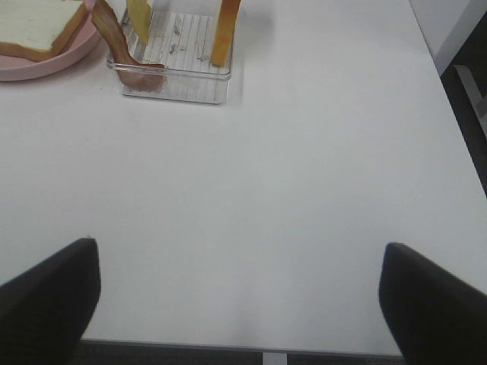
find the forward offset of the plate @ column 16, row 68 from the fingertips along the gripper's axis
Approximately 32 centimeters
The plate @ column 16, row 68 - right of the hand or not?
No
